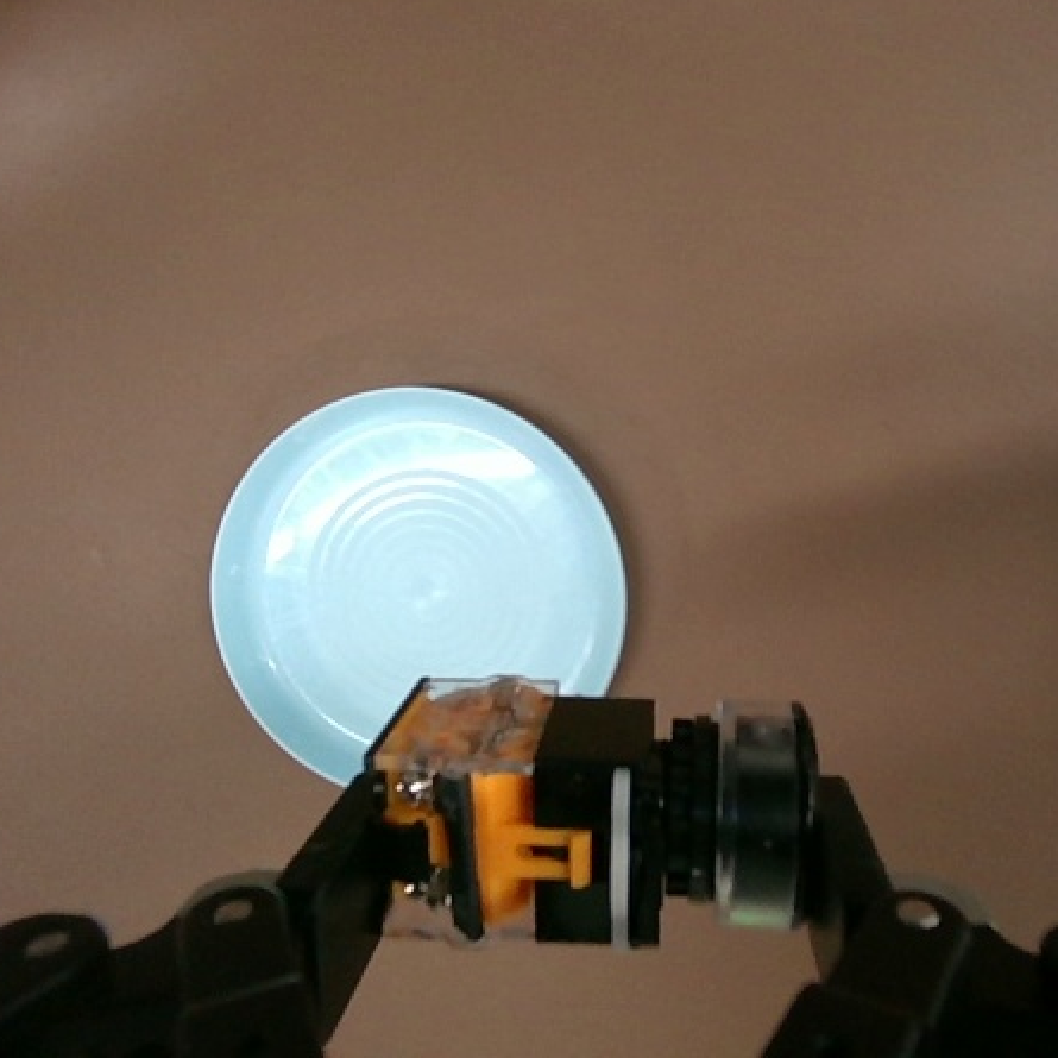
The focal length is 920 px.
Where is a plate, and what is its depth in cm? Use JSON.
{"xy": [414, 536], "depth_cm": 41.7}
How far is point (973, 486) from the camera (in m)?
0.41
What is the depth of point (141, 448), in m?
0.42
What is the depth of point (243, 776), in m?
0.43
